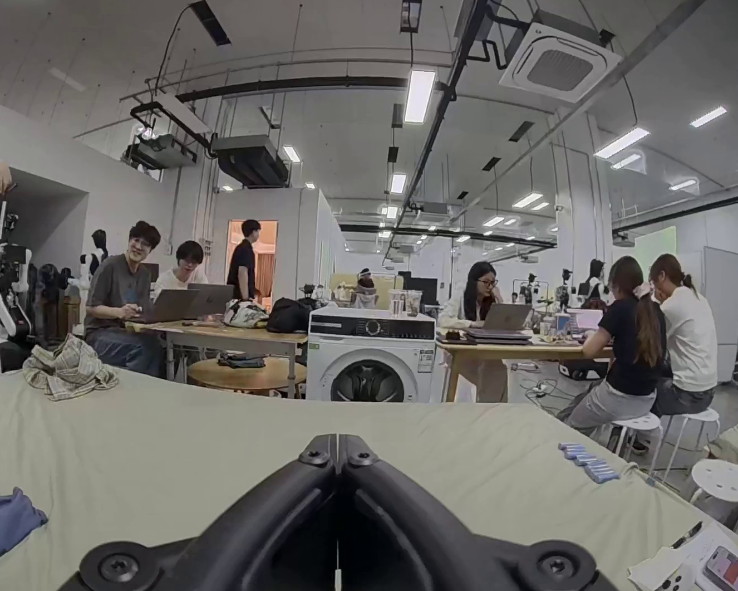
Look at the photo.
<question>So how far is the point at [552, 454] from the point at [388, 317]?
1. 93 cm
2. 61 cm</question>
<answer>1</answer>
<question>Which is closer to the camera if you compare the point at [308, 403] and the point at [570, 342]?
1. the point at [308, 403]
2. the point at [570, 342]</question>
<answer>1</answer>
<question>What's the spatial distance between the point at [356, 340] and the point at [570, 342]?
1. 113 cm
2. 229 cm
3. 465 cm
4. 55 cm</question>
<answer>1</answer>
<question>Tell me how far into the scene the point at [356, 340] sits, measured from the camera.
1. 142 cm
2. 67 cm</question>
<answer>1</answer>
<question>Checking: how far is the point at [304, 276] from my camera right now?
1. 160 cm
2. 80 cm
3. 320 cm
4. 638 cm</question>
<answer>4</answer>
<question>Okay, the point at [119, 358] versus the point at [552, 454]: which one's closer to the camera?
1. the point at [119, 358]
2. the point at [552, 454]</question>
<answer>2</answer>
<question>Can you estimate how far the point at [304, 276] is from the point at [119, 358]?
1. 509 cm
2. 286 cm</question>
<answer>1</answer>
